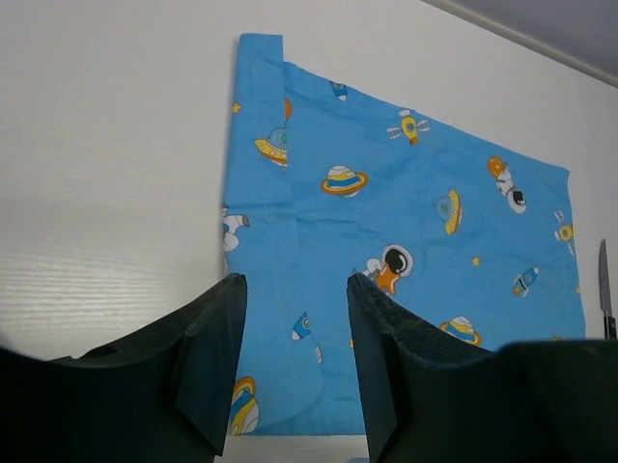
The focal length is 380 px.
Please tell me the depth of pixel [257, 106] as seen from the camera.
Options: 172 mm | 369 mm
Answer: 369 mm
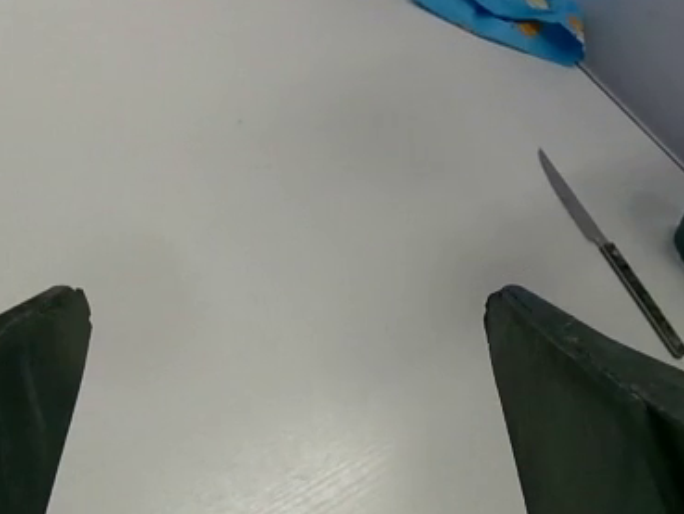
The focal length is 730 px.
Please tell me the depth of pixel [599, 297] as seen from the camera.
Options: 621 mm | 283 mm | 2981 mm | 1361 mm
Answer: 621 mm
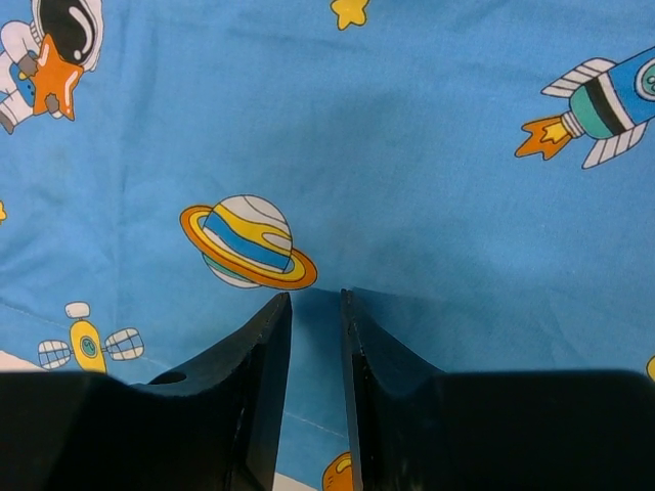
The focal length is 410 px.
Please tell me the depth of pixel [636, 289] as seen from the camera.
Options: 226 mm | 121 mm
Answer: 121 mm
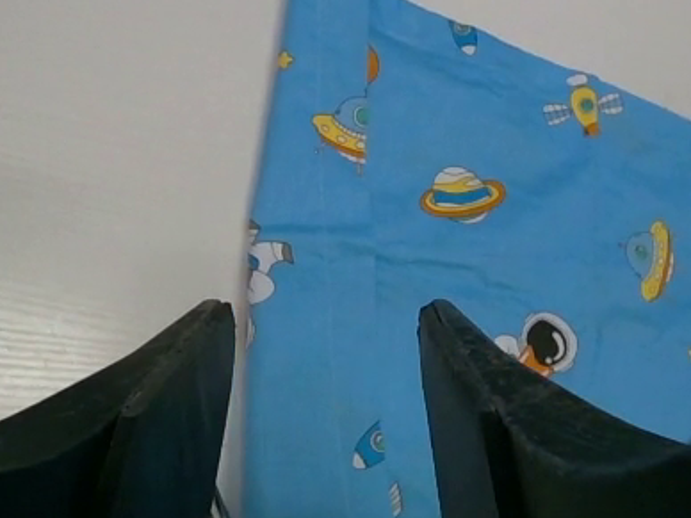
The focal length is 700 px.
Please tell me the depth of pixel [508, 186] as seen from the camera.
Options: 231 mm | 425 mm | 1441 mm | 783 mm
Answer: 425 mm
